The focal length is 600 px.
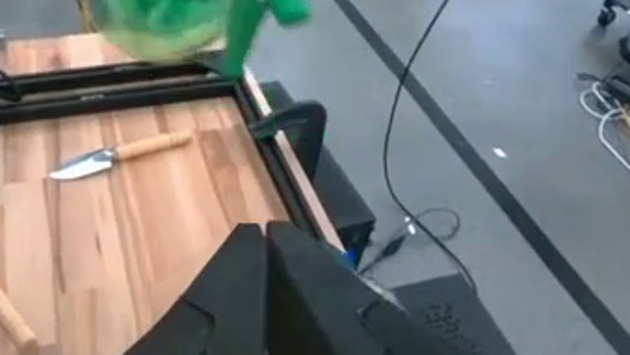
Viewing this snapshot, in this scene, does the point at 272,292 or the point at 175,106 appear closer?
the point at 272,292

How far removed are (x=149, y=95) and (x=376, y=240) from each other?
1.15 meters

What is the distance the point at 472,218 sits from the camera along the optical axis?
1923 millimetres

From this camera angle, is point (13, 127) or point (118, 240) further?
point (13, 127)

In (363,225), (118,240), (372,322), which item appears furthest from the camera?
(363,225)

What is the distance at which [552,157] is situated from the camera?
7.212 feet

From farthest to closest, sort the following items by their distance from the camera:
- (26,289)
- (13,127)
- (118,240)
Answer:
(13,127), (118,240), (26,289)

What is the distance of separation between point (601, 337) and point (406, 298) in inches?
42.52

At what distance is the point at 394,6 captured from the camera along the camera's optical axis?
9.192 ft

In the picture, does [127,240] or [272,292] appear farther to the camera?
[127,240]

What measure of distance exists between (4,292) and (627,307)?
1.69 metres

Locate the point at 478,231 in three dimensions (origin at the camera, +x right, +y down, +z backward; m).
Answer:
(0.467, 0.155, -1.889)

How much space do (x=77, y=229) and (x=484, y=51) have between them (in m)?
2.31

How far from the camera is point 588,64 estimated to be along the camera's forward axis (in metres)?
2.67

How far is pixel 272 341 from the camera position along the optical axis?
0.300ft

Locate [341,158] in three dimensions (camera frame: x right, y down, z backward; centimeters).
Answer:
(7.6, -6.2, -201.0)

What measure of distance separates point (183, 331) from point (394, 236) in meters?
1.77

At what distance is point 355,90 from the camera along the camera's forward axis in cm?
229.9

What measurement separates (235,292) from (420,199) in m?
1.90

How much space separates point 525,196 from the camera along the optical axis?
2.03 metres

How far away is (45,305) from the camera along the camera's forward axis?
0.53 metres

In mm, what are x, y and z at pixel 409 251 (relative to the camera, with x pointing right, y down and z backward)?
(257, 207, -1788)

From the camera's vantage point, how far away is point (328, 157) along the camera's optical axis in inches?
46.78
